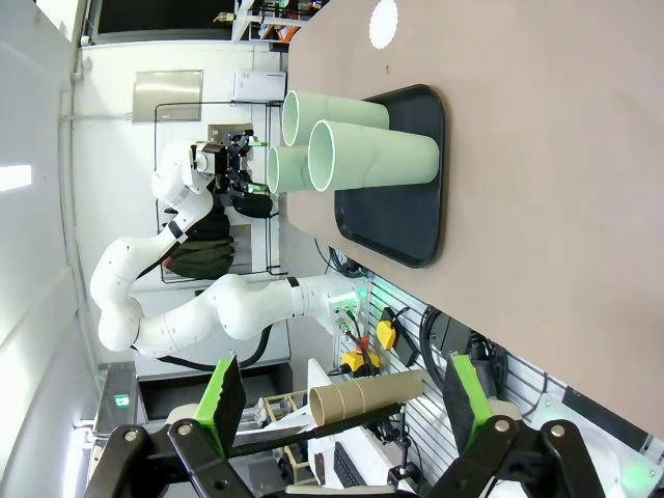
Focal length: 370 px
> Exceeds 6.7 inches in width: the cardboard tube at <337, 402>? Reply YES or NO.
NO
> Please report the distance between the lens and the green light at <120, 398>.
158.6 inches
